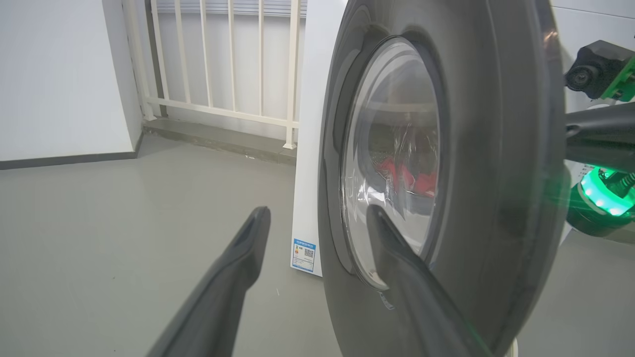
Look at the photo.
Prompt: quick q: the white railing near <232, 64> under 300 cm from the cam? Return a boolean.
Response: True

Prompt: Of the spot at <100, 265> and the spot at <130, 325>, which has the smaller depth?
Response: spot at <130, 325>

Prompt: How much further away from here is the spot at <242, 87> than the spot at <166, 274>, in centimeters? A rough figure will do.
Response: 93

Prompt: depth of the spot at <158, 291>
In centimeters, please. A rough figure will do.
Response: 69

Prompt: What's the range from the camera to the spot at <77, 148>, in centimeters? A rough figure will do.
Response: 139

